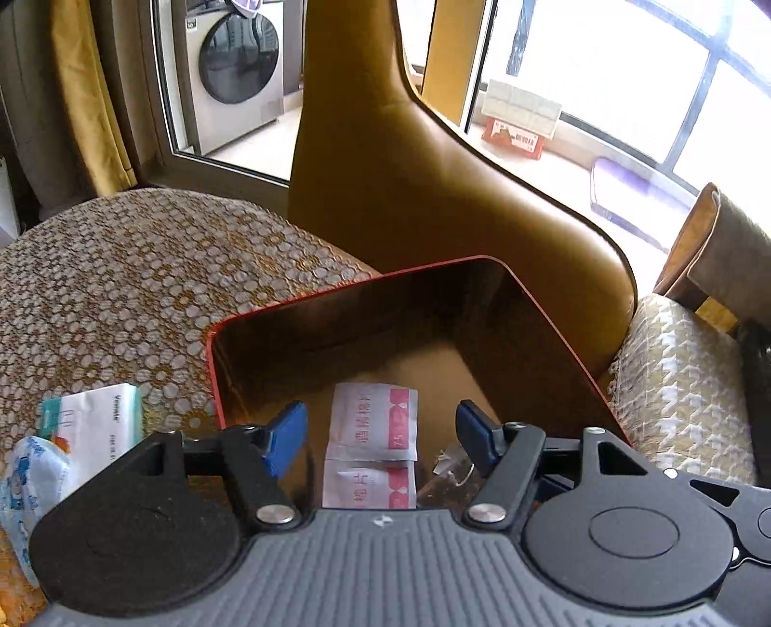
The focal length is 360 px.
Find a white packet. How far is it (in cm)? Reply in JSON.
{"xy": [373, 425], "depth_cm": 18.6}
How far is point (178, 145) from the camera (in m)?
1.14
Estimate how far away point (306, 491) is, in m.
0.17
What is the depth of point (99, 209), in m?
0.32
